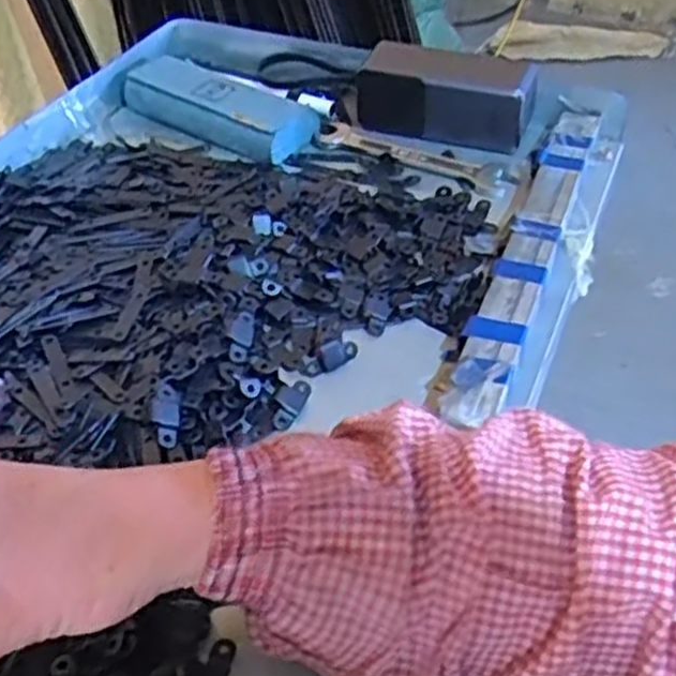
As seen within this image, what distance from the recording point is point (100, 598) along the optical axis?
0.288 metres

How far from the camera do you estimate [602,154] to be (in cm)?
63.4

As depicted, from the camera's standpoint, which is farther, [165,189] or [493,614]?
[165,189]

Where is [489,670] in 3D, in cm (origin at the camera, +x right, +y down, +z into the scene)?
(6.0, 13.2, 33.5)

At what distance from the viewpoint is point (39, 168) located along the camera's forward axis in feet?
2.031

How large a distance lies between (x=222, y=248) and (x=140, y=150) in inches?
5.88

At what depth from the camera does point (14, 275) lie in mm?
517

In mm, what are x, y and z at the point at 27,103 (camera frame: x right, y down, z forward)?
(-567, -429, 1562)

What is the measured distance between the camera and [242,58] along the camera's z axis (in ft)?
2.403

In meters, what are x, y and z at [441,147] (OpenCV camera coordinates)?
(0.079, -0.144, 0.641)

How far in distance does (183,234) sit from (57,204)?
0.098 m

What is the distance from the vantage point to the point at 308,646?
0.321m

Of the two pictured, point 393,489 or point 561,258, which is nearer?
point 393,489

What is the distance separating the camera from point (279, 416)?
1.479 ft

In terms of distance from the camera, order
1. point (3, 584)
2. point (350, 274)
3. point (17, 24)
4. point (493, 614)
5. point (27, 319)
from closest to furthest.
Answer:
point (3, 584) < point (493, 614) < point (27, 319) < point (350, 274) < point (17, 24)

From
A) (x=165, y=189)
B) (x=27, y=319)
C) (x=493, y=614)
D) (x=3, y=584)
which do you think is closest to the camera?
(x=3, y=584)

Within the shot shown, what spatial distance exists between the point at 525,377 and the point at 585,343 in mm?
1241

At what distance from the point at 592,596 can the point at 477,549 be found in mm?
49

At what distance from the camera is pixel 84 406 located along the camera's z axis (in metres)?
0.437

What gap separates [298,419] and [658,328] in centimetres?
142.1

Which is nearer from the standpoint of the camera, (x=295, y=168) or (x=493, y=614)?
(x=493, y=614)

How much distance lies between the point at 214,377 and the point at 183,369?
0.058 ft

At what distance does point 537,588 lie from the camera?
12.61 inches
